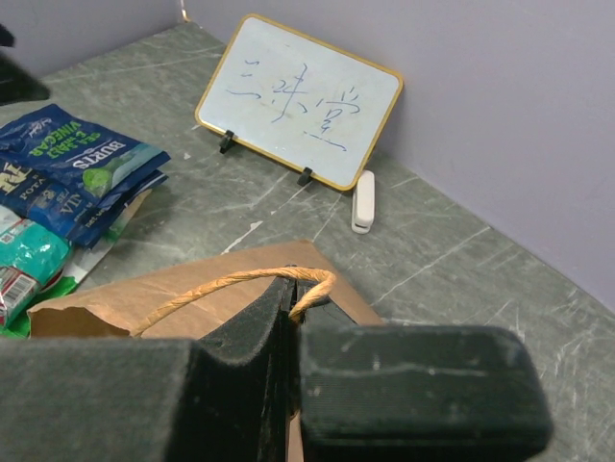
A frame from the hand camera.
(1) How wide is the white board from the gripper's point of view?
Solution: 20.7 centimetres
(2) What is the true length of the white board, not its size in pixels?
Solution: 29.5 centimetres
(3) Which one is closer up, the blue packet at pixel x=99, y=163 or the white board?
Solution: The blue packet
